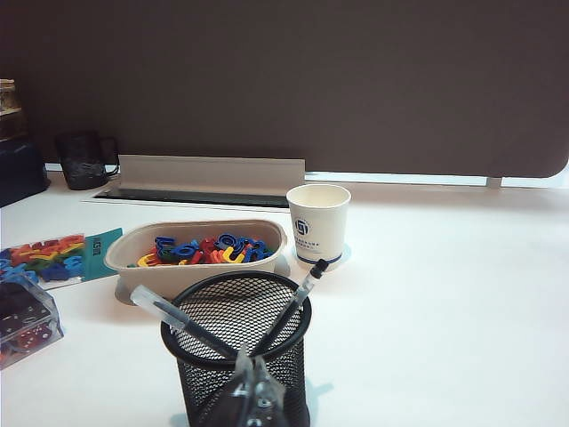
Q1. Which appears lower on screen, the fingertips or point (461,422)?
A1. Point (461,422) is lower in the 2D image.

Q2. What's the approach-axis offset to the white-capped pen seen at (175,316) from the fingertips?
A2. Around 4.1in to go.

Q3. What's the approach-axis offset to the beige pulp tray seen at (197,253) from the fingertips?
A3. Around 11.9in to go.

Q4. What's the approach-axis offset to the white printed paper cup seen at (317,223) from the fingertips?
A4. Around 11.9in to go.

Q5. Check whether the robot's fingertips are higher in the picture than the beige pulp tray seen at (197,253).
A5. No.

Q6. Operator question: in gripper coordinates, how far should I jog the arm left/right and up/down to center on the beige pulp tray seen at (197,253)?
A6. The alignment correction needed for the beige pulp tray seen at (197,253) in gripper coordinates is 4.0in to the left and 7.8in down.

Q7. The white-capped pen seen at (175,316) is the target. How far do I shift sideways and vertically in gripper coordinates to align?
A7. It's 2.3in to the left and 3.6in down in the gripper's frame.

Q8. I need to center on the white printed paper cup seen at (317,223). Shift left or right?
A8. Hmm, right.

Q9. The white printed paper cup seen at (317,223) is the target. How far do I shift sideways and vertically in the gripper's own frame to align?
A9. Shift 1.3in to the right and 6.1in down.

